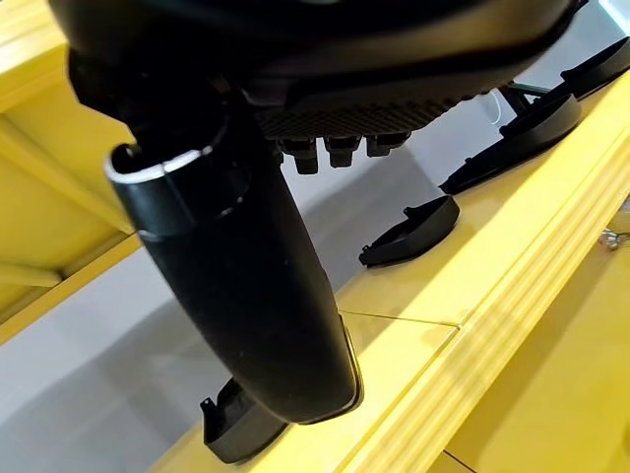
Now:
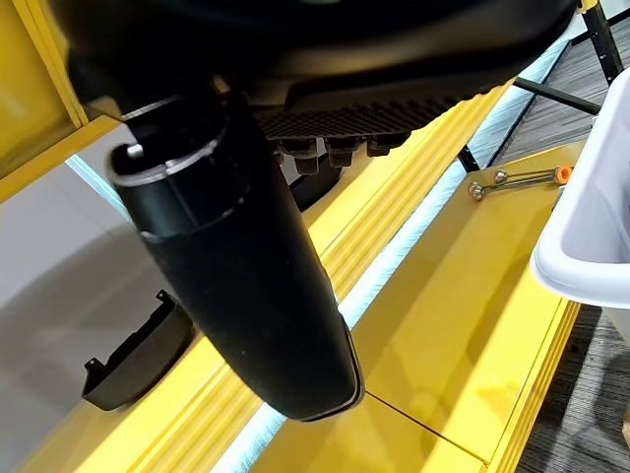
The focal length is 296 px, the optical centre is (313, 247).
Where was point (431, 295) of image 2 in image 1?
[564, 364]
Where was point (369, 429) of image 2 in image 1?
out of view
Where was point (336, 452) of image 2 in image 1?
out of view
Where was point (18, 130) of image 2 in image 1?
hidden
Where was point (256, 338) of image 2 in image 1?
on the gripper
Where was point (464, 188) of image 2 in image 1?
hidden
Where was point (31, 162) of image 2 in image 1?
hidden
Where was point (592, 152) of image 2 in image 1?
out of view
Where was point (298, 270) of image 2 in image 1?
on the gripper
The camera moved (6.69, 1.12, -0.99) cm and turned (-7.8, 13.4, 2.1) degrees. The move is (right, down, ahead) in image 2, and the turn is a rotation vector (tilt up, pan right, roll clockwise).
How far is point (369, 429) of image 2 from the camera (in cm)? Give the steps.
In image 1: out of view, so can't triangulate
Depth ≈ 58.3 cm
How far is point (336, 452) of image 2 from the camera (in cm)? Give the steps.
In image 1: out of view, so can't triangulate
Depth ≈ 59.2 cm
